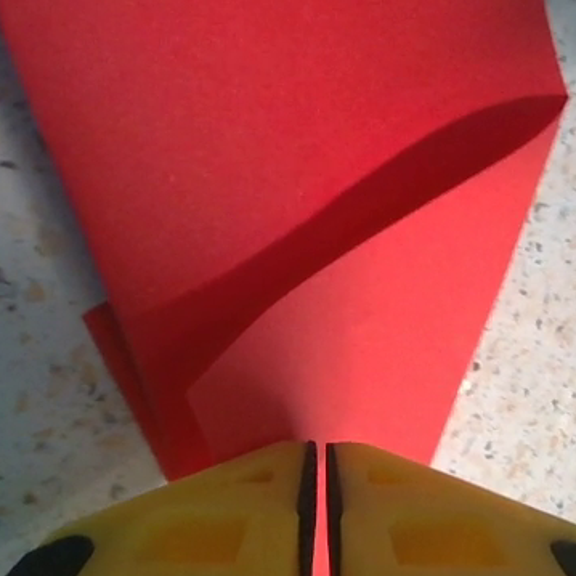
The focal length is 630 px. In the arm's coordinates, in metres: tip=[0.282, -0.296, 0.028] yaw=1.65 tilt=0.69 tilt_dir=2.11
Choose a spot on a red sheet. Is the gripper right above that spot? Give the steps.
Red sheet: pixel (286, 60)
Going straight down, the gripper lands at: (271, 434)
Error right in the picture ≈ 0.004 m
Error up in the picture ≈ 0.061 m
Picture right, in the arm's axes = (cos(yaw), sin(yaw)) = (cos(1.65), sin(1.65)) = (-0.079, 0.997)
Picture up, in the arm's axes = (-sin(yaw), cos(yaw)) = (-0.997, -0.079)
Move = error right × picture right + error up × picture up = 0.004 × (-0.079, 0.997) + 0.061 × (-0.997, -0.079) = (-0.061, -0.001) m
Target = tip + move = (0.282, -0.296) + (-0.061, -0.001) = (0.221, -0.297) m
Length of the move = √((-0.061)² + (-0.001)²) = 0.061 m
Lined up (within 0.02 m)? 0.061 ≥ 0.02, so no
